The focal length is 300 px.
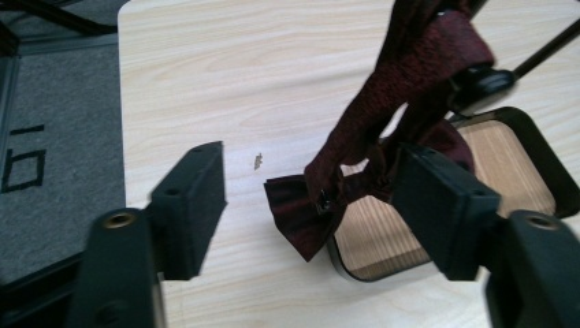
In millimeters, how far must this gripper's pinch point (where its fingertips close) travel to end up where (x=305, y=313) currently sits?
148

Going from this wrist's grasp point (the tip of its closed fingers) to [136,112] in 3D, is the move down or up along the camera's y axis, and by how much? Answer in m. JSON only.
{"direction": "up", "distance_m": 0.049}

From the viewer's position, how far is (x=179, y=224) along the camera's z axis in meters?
0.073

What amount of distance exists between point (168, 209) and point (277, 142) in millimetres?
197

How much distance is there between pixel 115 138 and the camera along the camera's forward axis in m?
0.918

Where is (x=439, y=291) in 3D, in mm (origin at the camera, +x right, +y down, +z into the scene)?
(114, 97, 225)

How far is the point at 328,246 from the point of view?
22.8cm

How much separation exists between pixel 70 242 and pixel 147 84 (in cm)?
75.1

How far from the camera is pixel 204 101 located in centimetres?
27.8

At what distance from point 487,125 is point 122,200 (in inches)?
35.08

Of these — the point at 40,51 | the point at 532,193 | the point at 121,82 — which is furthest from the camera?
the point at 40,51

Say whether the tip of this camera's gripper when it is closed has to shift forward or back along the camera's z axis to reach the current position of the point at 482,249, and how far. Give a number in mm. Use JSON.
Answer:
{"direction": "back", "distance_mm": 37}

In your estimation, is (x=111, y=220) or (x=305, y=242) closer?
(x=111, y=220)

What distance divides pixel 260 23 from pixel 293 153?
0.512 feet

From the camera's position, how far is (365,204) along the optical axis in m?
0.237

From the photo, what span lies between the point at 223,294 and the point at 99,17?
49.66 inches

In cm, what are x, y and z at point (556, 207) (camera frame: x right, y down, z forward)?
(22.1, 3.6, 24.5)

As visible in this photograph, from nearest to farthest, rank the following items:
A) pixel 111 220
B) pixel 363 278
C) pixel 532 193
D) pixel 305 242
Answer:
1. pixel 111 220
2. pixel 305 242
3. pixel 363 278
4. pixel 532 193

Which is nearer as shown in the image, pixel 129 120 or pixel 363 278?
pixel 363 278

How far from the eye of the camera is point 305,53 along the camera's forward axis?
306mm

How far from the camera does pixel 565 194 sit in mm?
239

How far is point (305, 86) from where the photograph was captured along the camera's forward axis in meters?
0.290

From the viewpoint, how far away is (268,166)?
10.11 inches

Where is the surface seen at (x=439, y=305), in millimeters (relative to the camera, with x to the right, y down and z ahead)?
(112, 106, 222)

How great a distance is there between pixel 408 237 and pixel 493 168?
0.336ft

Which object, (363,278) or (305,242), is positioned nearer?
(305,242)

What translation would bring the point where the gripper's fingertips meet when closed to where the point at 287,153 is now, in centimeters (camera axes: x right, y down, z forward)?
(-1.2, -1.1, 15.1)
